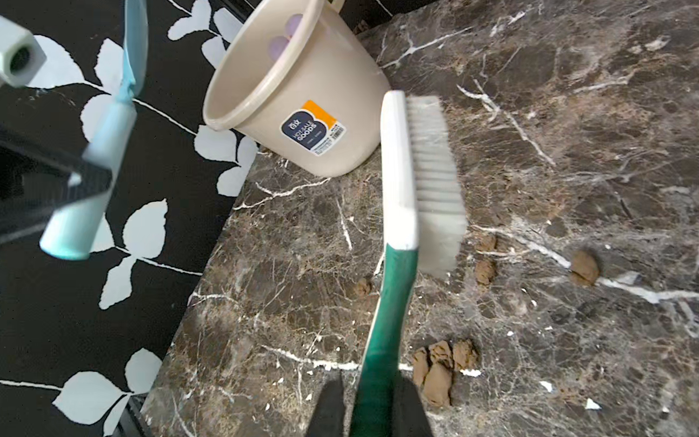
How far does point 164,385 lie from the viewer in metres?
0.634

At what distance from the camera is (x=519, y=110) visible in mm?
358

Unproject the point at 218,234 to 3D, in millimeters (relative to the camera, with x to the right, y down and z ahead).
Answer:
(-271, 29, 778)

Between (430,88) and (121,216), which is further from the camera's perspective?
(121,216)

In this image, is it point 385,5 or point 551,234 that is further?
point 385,5

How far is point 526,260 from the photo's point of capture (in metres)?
0.302

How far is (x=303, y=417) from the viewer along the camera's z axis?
1.333ft

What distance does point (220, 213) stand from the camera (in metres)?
0.776

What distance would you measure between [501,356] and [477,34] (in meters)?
0.357

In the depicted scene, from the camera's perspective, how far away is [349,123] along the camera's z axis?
17.04 inches

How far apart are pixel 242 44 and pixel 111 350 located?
538 millimetres

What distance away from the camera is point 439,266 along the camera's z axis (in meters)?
0.127

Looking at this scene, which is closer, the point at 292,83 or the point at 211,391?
the point at 292,83

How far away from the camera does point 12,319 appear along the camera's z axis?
0.582 m

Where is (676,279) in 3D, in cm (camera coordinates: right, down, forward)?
(21.4, 3.6, 23.1)

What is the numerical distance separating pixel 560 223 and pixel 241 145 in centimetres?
66.7

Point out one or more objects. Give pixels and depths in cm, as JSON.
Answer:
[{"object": "bucket", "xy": [300, 95], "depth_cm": 38.6}, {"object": "white-bristled brush", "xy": [419, 167], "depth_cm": 13.6}]

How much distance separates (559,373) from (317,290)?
0.280 metres
